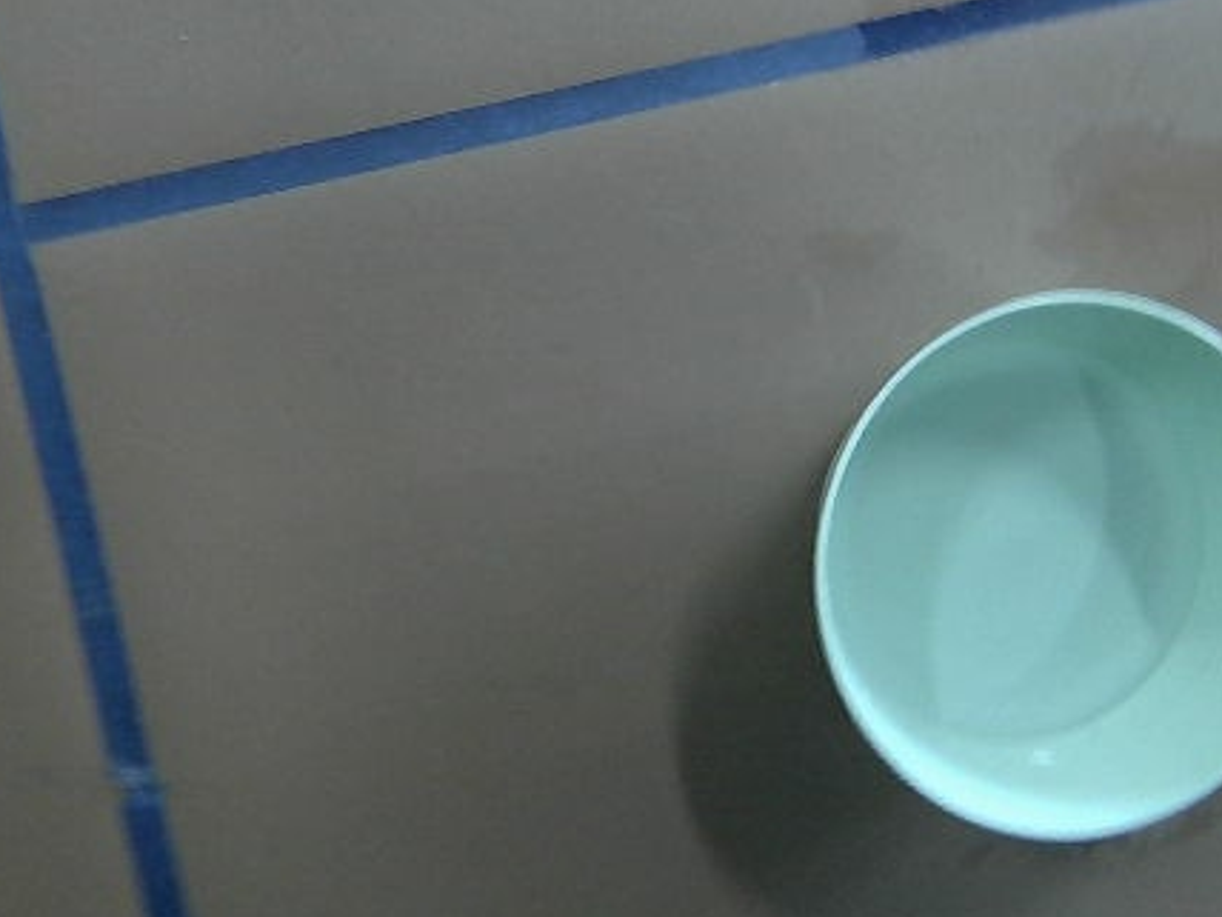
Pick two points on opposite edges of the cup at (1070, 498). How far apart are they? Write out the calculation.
Physical span ≈ 12.6 cm
Edges: (1070, 292), (1070, 838)
Apparent span = 838 - 292 = 546 px
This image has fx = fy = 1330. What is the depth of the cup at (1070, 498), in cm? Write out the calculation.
Distance from the camera = focal length × physical span / apparent span = 1330 × 12.6 / 546 = 30.7 cm
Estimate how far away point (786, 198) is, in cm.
33.2
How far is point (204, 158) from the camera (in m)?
0.315
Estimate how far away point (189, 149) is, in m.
0.315
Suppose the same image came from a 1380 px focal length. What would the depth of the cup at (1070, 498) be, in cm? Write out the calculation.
Distance from the camera = focal length × physical span / apparent span = 1380 × 12.6 / 546 = 31.8 cm
